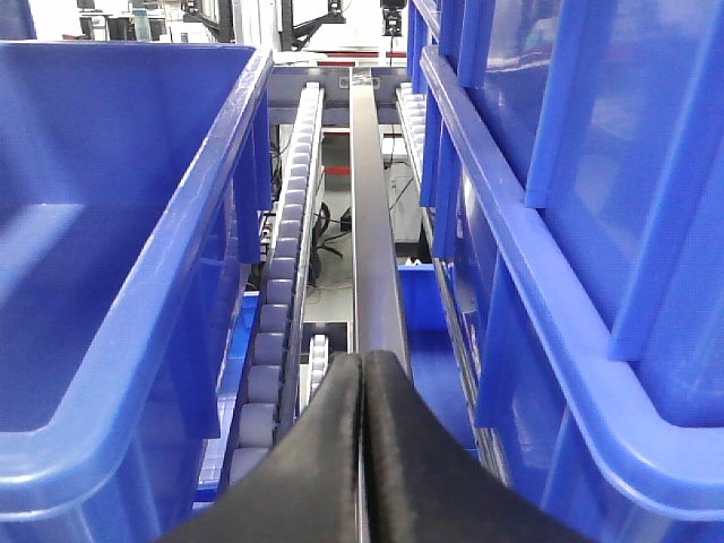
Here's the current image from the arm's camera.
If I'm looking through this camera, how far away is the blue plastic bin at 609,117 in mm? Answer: 195
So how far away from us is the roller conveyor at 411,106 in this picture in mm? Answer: 921
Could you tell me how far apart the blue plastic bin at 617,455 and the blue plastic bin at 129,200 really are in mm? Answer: 561
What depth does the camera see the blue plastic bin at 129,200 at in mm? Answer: 600
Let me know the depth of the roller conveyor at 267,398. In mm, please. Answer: 390
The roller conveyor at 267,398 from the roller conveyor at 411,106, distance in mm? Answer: 648
